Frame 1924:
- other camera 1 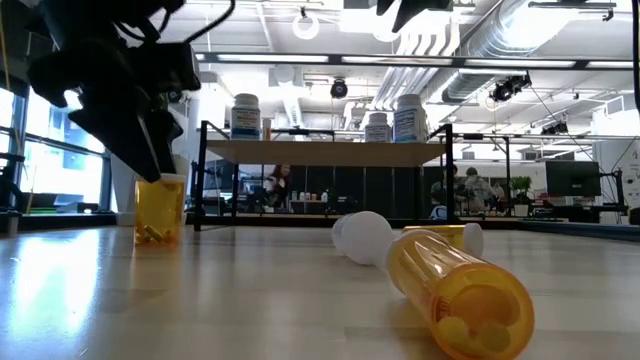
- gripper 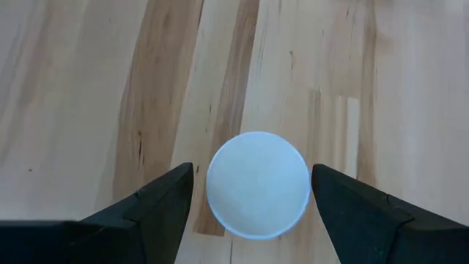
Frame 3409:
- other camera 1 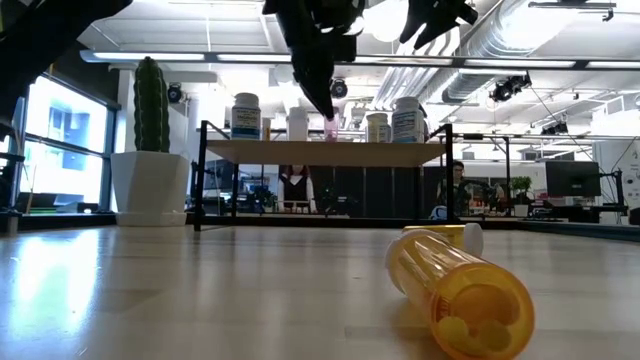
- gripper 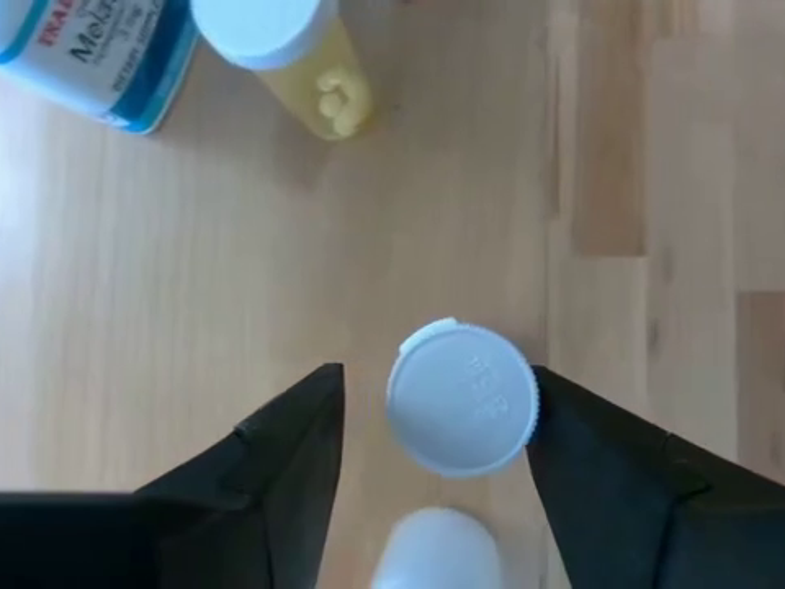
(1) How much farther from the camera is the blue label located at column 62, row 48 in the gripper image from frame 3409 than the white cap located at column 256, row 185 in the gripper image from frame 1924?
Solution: 3.2 cm
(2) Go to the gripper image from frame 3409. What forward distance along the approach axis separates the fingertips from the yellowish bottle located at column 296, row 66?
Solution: 8.1 cm
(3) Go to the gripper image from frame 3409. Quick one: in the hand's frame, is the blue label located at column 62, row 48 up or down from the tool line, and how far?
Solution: Up: 6.9 cm
